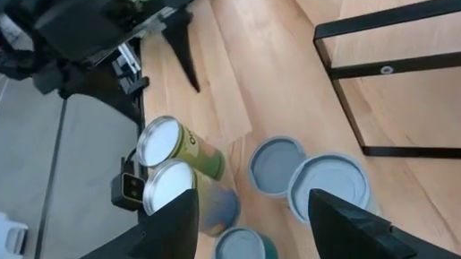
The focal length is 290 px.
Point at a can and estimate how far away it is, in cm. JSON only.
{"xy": [167, 142], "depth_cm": 33.4}
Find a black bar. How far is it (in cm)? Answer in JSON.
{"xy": [387, 16], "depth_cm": 15.2}
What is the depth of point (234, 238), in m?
0.318
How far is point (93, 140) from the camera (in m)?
2.211
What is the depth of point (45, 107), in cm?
299.8
